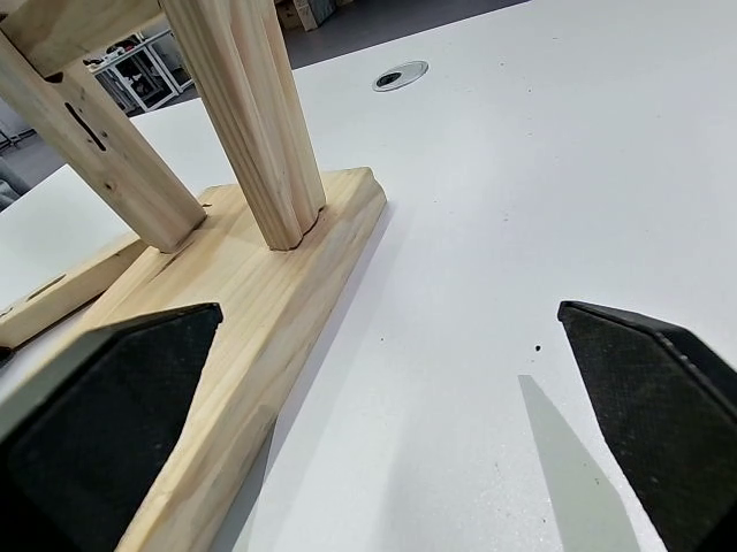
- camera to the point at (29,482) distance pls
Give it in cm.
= 5.0
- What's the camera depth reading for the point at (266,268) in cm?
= 17.2
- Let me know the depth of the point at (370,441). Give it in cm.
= 12.8
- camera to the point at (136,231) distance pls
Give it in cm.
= 21.3
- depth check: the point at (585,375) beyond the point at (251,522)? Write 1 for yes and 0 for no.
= 0
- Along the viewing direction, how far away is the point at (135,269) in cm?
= 22.5
